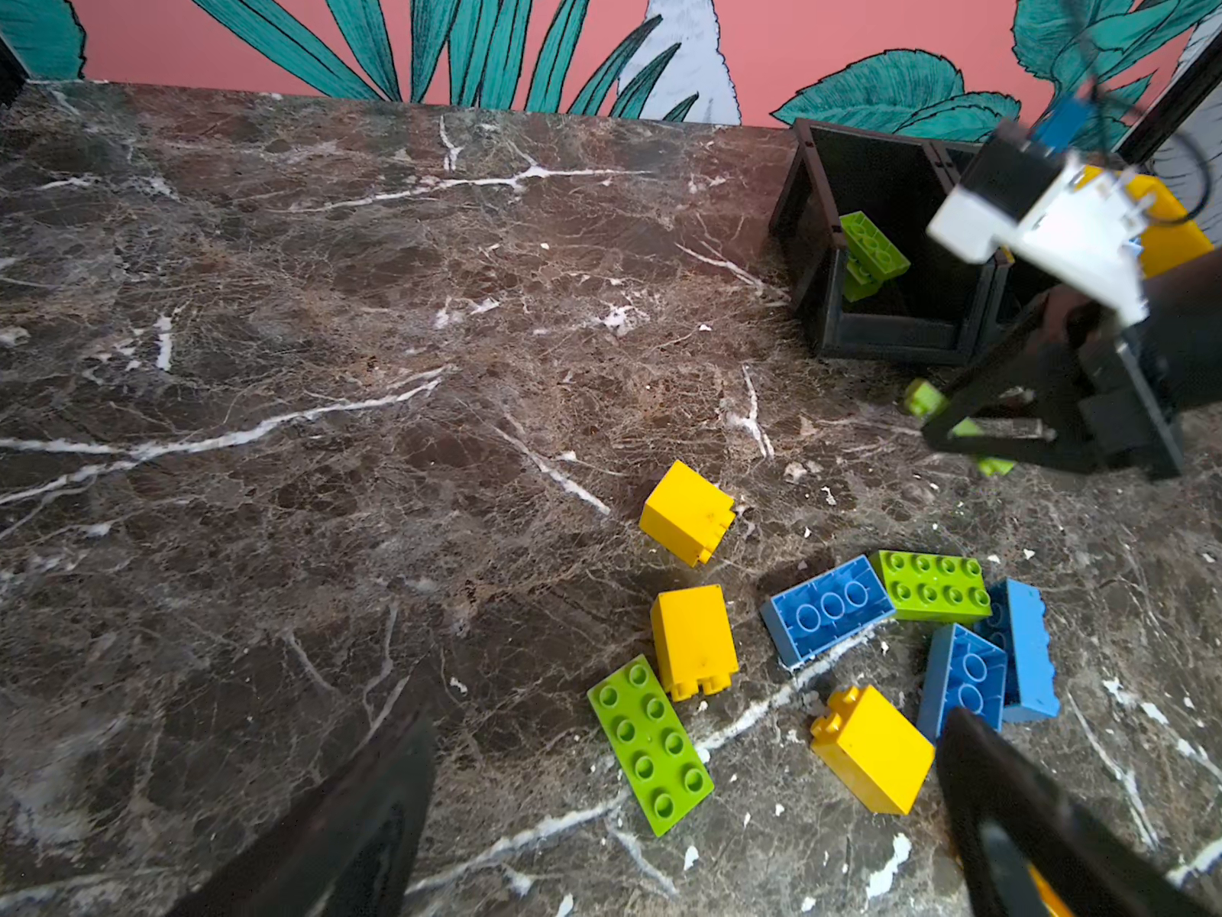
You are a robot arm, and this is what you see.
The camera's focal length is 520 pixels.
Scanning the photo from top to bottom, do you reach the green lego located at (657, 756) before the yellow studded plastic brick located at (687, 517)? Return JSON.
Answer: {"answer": "no"}
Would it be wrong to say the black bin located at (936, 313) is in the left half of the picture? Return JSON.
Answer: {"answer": "yes"}
